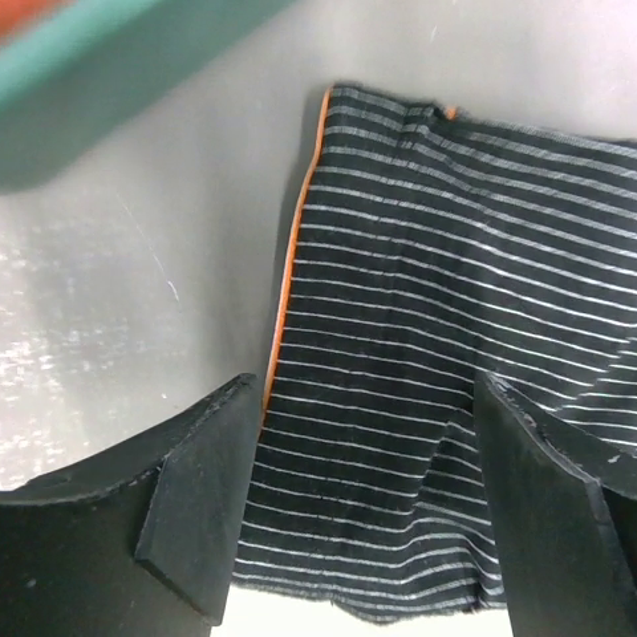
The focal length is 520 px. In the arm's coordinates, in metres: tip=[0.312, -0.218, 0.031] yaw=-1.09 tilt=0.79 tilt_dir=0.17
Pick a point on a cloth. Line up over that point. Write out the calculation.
Cloth: pixel (597, 272)
Going straight down, the gripper lands at: (357, 380)
Offset right in the picture ≈ 0.081 m
Offset up in the picture ≈ 0.031 m
Picture right, in the arm's axes = (cos(yaw), sin(yaw)) = (cos(-1.09), sin(-1.09)) = (0.462, -0.887)
Picture up, in the arm's axes = (-sin(yaw), cos(yaw)) = (0.887, 0.462)
Move = offset right × picture right + offset up × picture up = 0.081 × (0.462, -0.887) + 0.031 × (0.887, 0.462) = (0.065, -0.058) m
Target = tip + move = (0.312, -0.218) + (0.065, -0.058) = (0.377, -0.276) m
Length of the move = √(0.065² + (-0.058)²) = 0.087 m
Lined up before moving (within 0.02 m)? 0.087 ≥ 0.02, so no
